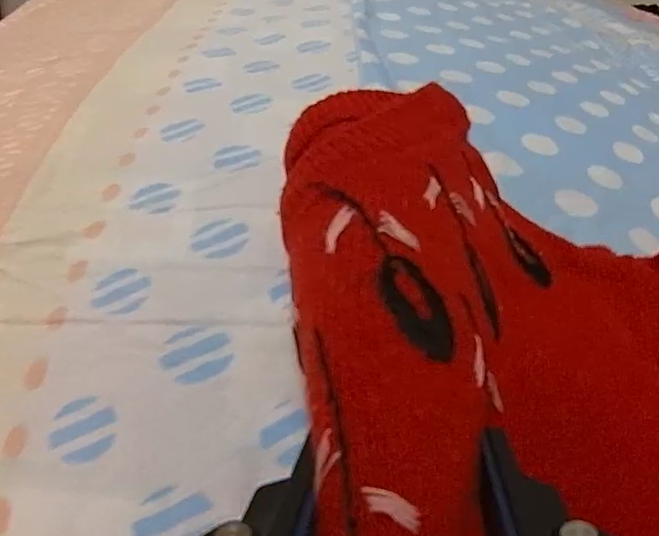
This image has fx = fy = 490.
Query: Given 0.1 metres, is point (0, 269) nearer the camera than that? Format: JSON
Result: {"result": false}
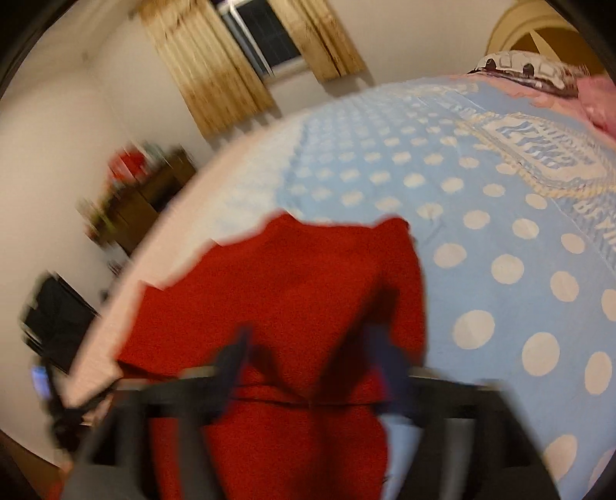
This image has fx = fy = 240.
Query: Given 0.1 metres, is point (280, 235) nearer the camera than that? Format: JSON
Result: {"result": false}
